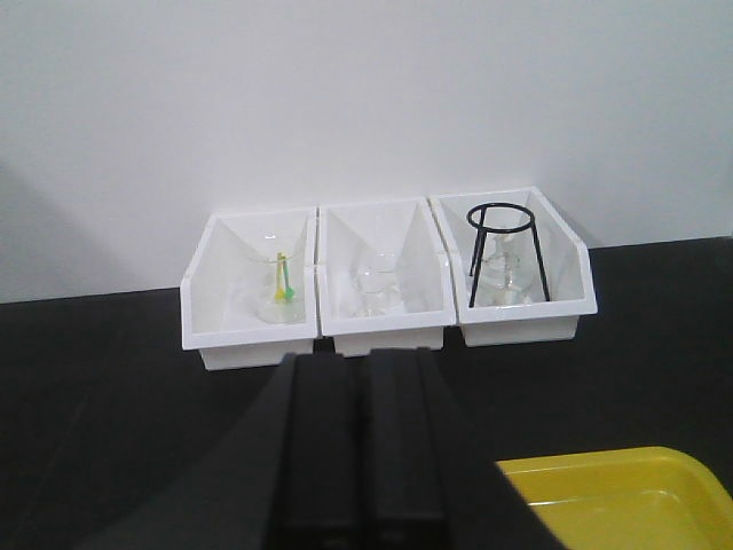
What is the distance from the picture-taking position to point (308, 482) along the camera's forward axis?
81mm

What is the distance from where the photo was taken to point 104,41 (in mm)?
687

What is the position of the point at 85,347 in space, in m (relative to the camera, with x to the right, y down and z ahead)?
(-0.346, 0.125, 0.734)

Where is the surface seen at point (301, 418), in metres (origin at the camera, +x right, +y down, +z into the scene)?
(-0.009, 0.028, 0.094)

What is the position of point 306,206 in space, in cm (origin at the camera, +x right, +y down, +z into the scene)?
(-6.7, -6.3, 80.4)

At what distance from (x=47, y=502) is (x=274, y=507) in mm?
570

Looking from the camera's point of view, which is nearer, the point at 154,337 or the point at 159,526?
the point at 159,526

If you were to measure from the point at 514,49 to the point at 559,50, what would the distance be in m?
0.057

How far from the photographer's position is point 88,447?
583mm

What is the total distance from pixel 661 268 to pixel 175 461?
2.203 feet

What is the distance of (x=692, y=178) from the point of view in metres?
0.812

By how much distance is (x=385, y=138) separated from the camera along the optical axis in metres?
0.762

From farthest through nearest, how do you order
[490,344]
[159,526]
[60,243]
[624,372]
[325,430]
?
[60,243], [490,344], [624,372], [325,430], [159,526]

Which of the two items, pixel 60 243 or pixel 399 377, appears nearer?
pixel 399 377

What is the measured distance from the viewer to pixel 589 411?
0.574 m

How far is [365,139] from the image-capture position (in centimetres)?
76.1

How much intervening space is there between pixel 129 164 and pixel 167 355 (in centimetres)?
26.0

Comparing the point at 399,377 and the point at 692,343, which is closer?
the point at 399,377

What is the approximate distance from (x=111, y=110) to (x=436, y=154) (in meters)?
0.428

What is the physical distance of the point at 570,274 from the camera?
26.10 inches

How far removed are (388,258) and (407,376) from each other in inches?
28.59

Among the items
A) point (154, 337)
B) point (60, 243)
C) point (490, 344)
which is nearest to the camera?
point (490, 344)

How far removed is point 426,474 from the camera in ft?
0.257
